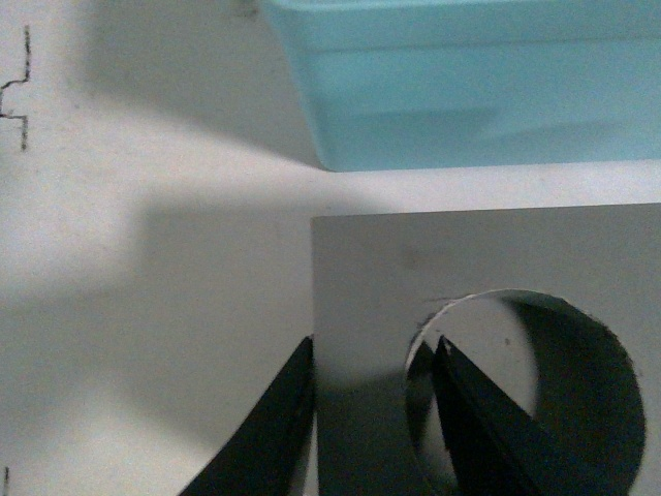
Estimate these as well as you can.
Find the depth of the spot at x=116, y=23. Report lengths in metres. No need to be exact.
about 0.22m
Estimate how far the spot at x=25, y=102 lies from the spot at x=198, y=283 in the physical scene. Report lengths in metres. No need to be exact.
about 0.13m
Check: the spot at x=375, y=66 nearer than 0.18m to camera? (yes/no)
yes
depth of the spot at x=198, y=283
Report lengths in metres. No need to be exact.
about 0.18m
Which one is deeper in the image, the spot at x=25, y=102 or the spot at x=52, y=404?
the spot at x=25, y=102
